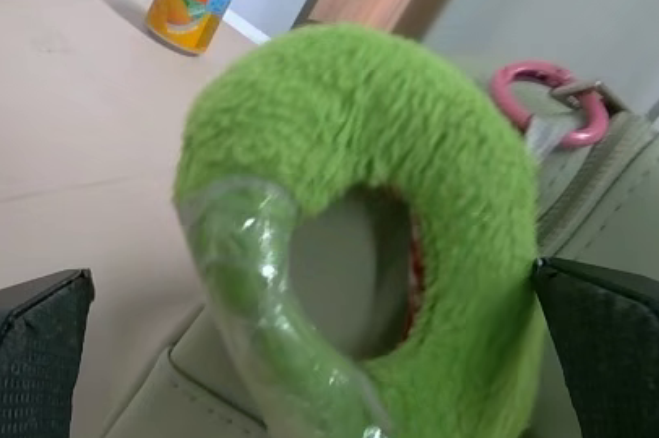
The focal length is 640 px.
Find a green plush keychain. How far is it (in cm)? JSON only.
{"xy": [335, 109], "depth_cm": 9.2}
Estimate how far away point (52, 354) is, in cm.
8.6
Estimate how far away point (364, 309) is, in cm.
11.4
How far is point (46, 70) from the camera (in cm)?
39.4
